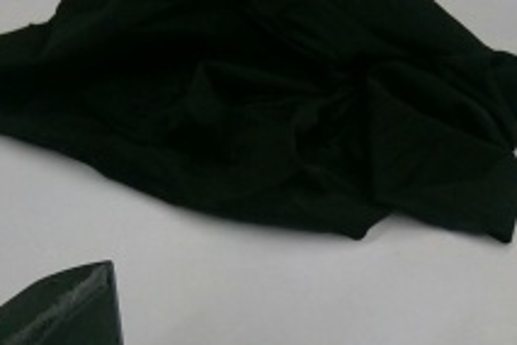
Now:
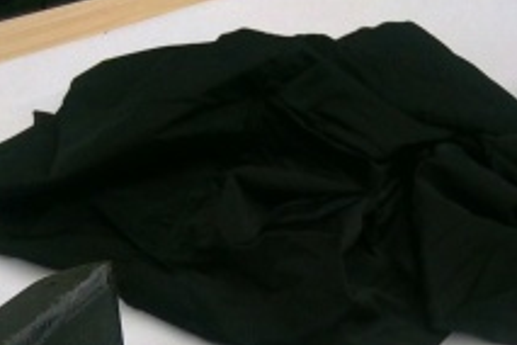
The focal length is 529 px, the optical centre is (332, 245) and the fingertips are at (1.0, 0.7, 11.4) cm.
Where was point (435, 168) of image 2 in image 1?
[386, 71]
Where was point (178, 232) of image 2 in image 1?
[153, 120]
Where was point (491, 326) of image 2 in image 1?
[430, 209]
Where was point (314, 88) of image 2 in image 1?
out of view
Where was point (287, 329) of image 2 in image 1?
[241, 190]
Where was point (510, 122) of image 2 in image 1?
[460, 44]
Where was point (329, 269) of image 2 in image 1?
[280, 138]
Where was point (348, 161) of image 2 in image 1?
[309, 67]
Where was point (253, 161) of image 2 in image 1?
[222, 58]
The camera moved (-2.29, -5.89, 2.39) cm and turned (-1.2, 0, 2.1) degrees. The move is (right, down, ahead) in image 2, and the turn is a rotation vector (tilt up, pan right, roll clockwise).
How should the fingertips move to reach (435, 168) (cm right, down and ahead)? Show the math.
Same point in image 1: (386, 71)
Lens distortion: small
Without the rotation = (386, 71) rotated by (1.2, 0, -2.1) degrees = (380, 57)
Parallax in y = 57 - 168 = -111 px
Pixels from centre = 57 - 245 = -188 px
Depth = (focal length × move down - pixels from centre × move ahead) / parallax = (529 × (-5.89) - (-188) × 2.39) / (-111) = (-3115.81 - (-449.32)) / (-111) = -2666.49 / (-111) = 24.0 cm
Right of the camera = (x - centre x) × depth / focal length = (435 - 332) × 24.0 / 529 = 4.7 cm
Down from the camera = (y - centre y) × depth / focal length = (168 - 245) × 24.0 / 529 = -3.5 cm
From the fingertips = (right, down, depth) - fingertips = (4.7, -3.5, 24.0) - (1.0, 0.7, 11.4) = (3.7, -4.2, 12.6) cm
Between the fingers? no
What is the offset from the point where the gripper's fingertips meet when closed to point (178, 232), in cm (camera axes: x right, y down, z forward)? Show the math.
Same point in image 1: (153, 120)
Lens distortion: small
Without the rotation = (153, 120) rotated by (1.2, 0, -2.1) degrees = (147, 115)
Parallax in y = 115 - 232 = -117 px
Pixels from centre = 115 - 245 = -130 px
Depth = (focal length × move down - pixels from centre × move ahead) / parallax = (529 × (-5.89) - (-130) × 2.39) / (-117) = (-3115.81 - (-310.7)) / (-117) = -2805.11 / (-117) = 24.0 cm
Right of the camera = (x - centre x) × depth / focal length = (178 - 332) × 24.0 / 529 = -7.0 cm
Down from the camera = (y - centre y) × depth / focal length = (232 - 245) × 24.0 / 529 = -0.6 cm
From the fingertips = (right, down, depth) - fingertips = (-7.0, -0.6, 24.0) - (1.0, 0.7, 11.4) = (-8.0, -1.3, 12.6) cm
Between the fingers? no
